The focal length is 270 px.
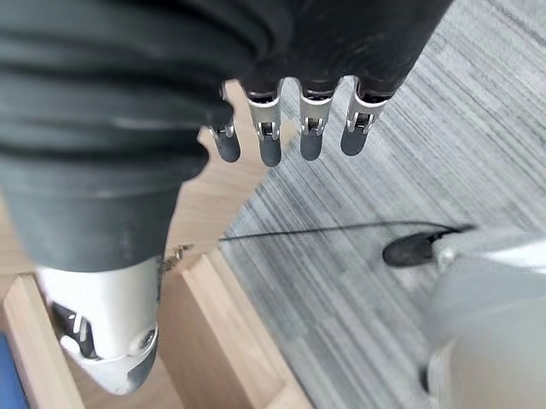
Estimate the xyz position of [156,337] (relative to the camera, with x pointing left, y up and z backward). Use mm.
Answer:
(38, -44, -99)

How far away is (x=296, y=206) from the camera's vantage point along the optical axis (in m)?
0.704

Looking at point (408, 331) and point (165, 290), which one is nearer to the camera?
point (408, 331)

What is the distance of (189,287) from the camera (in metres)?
0.766

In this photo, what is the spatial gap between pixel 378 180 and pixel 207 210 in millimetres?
399

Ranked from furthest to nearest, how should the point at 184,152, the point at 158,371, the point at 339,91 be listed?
the point at 158,371
the point at 339,91
the point at 184,152

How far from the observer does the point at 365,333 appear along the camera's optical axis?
2.069 feet

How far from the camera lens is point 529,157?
49.5 cm

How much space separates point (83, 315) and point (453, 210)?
2.135 ft

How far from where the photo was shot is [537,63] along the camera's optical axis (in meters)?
0.487

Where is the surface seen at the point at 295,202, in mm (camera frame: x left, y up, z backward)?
(-94, 41, -705)

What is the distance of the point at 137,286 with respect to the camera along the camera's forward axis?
71 mm

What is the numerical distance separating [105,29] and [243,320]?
0.722m

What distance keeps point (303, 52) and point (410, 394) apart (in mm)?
748

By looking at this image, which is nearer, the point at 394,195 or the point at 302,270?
the point at 394,195

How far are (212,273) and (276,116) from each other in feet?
2.113

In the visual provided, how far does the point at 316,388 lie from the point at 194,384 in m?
0.337

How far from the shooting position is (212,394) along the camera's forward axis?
72.8 cm

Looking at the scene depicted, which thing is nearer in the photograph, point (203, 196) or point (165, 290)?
point (203, 196)

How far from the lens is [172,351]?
0.791 metres

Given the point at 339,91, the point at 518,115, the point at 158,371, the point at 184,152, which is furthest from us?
the point at 158,371

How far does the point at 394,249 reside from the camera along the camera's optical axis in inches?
23.18

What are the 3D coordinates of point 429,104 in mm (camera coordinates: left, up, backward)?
(-357, 239, -566)
